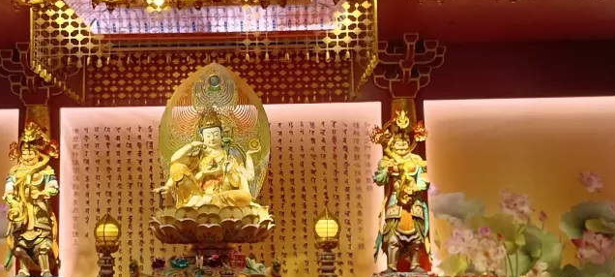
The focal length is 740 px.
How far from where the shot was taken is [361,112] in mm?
7830

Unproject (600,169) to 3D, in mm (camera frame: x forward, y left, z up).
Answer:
(7935, -2995, -328)

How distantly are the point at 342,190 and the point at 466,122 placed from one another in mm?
1477

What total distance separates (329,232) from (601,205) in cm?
316

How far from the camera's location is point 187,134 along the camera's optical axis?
679 centimetres

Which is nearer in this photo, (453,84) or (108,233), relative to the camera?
(108,233)

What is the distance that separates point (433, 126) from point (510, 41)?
117 cm

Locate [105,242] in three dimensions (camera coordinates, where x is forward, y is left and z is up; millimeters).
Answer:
(6100, 1686, -869)

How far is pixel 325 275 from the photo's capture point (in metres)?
6.30

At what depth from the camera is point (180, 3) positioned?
14.0 feet

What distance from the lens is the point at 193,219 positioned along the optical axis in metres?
6.10

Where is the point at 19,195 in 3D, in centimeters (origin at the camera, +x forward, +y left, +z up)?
(659, 262, -51)

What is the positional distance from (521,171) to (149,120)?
391 centimetres

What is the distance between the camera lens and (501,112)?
7956mm

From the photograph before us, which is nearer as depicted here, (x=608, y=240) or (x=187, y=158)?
(x=187, y=158)

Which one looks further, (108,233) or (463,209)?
(463,209)

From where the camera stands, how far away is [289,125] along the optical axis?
782cm

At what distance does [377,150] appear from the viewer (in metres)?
7.79

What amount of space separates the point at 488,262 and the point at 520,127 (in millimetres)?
1449

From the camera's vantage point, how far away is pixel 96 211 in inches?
297

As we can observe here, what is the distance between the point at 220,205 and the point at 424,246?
2039mm
